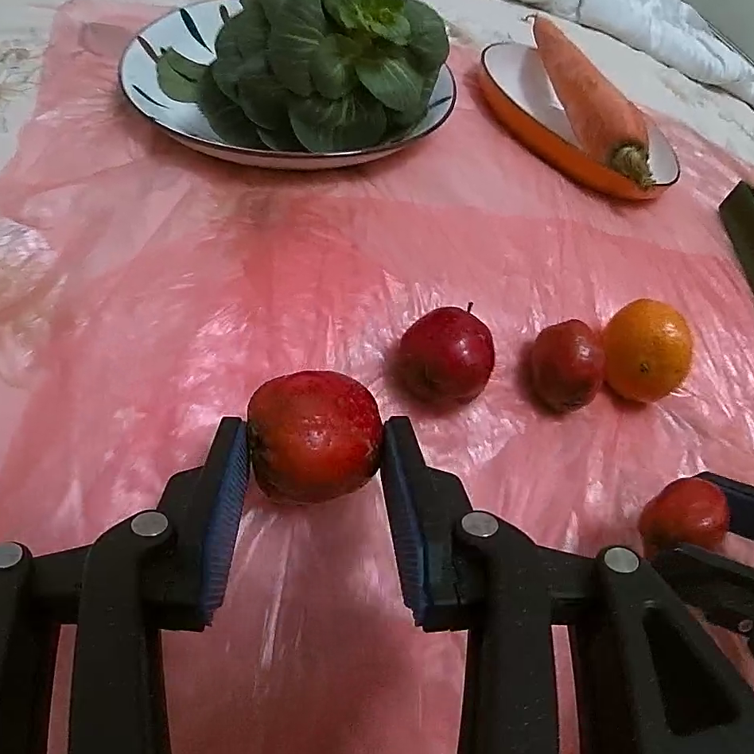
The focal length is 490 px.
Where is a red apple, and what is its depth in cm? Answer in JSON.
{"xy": [314, 435], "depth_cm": 11.3}
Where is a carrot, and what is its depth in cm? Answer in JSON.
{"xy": [587, 87], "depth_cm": 26.9}
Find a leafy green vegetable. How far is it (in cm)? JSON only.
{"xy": [324, 56], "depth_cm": 19.8}
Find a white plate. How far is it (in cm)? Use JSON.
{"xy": [157, 48], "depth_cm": 26.2}
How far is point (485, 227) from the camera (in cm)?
22.1
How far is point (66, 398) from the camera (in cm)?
13.5
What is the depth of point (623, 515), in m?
0.146
